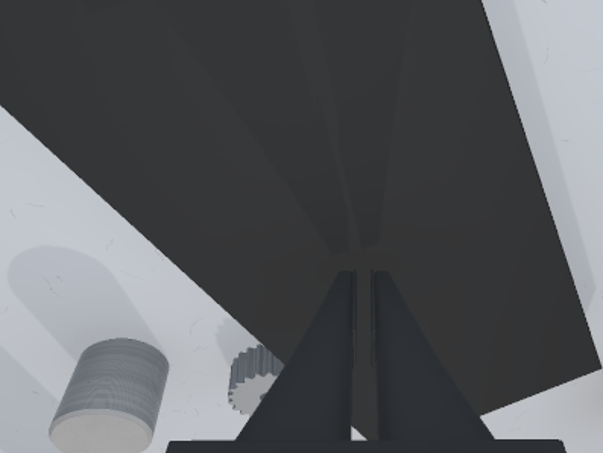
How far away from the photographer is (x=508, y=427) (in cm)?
27.4

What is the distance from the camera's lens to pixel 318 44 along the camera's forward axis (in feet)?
0.375

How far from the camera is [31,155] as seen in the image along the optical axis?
0.158 meters

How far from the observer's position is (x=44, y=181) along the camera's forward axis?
164 mm

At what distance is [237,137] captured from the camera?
0.426ft

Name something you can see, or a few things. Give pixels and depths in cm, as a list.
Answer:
- box [292,101]: 12.3 cm
- gear [252,379]: 20.6 cm
- cylinder [111,402]: 18.7 cm

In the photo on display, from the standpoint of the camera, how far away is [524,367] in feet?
0.655
